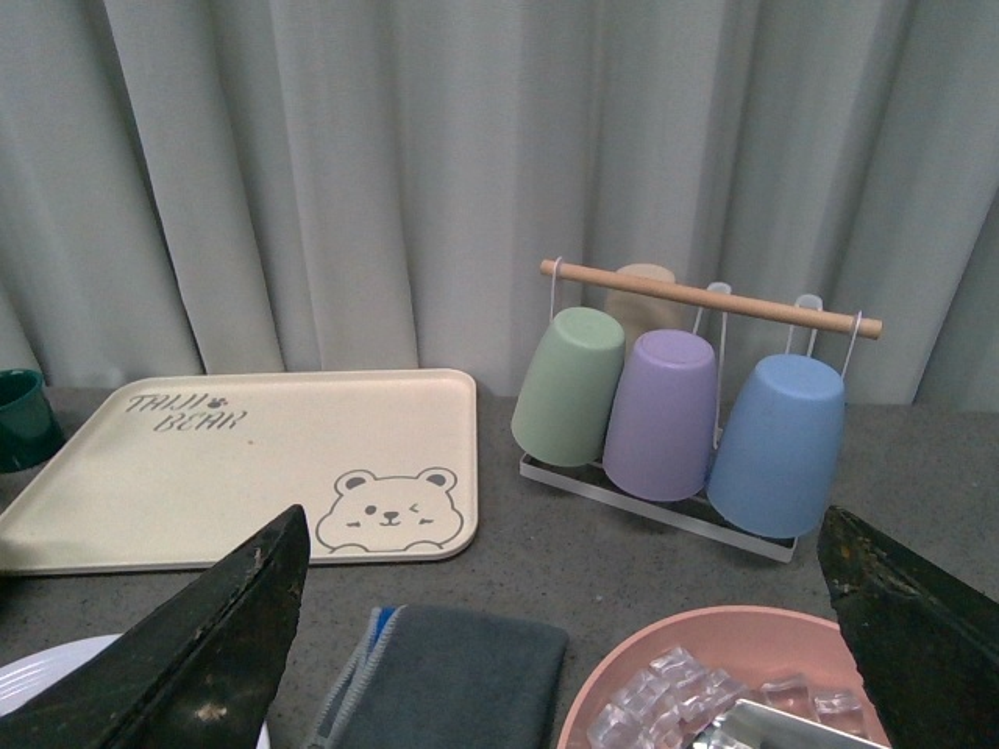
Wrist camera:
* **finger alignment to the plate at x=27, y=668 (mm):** left by 279, down by 249
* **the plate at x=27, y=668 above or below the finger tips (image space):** below
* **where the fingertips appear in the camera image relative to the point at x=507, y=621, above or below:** above
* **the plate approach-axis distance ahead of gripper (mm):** 146
